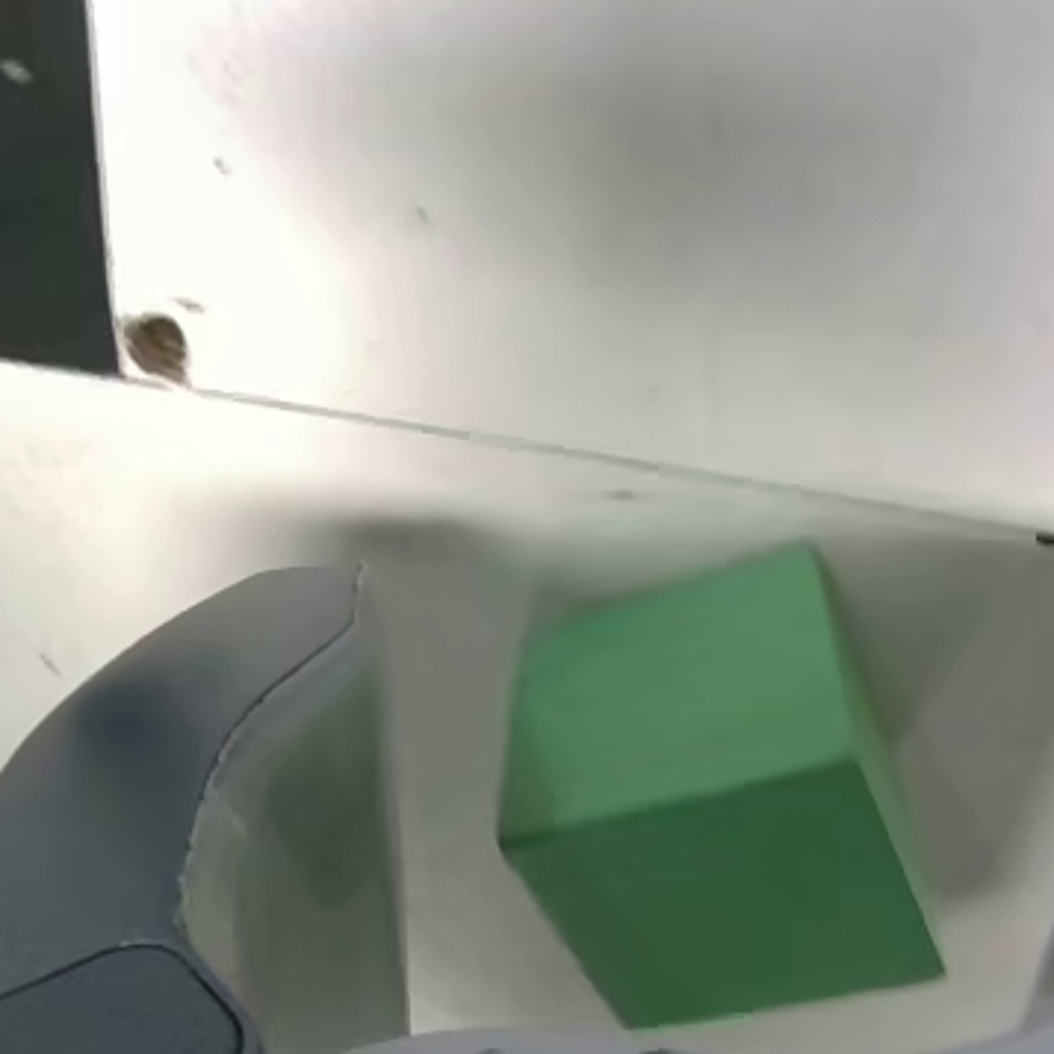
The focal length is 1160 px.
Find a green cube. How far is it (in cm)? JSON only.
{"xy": [701, 801], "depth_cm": 12.2}
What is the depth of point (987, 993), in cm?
19.2
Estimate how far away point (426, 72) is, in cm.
11.7
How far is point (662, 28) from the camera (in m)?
0.111
